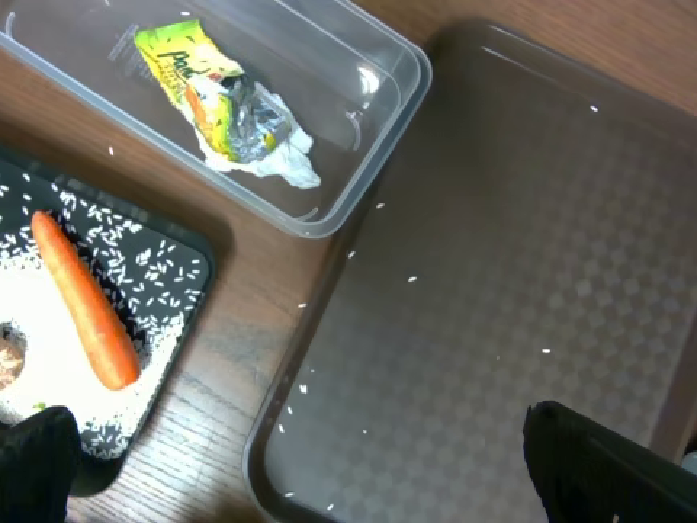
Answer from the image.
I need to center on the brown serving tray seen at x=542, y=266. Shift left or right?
Right.

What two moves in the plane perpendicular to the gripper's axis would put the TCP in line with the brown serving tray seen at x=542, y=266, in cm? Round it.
Right: 19 centimetres / down: 9 centimetres.

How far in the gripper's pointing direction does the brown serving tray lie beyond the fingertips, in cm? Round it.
26 centimetres.

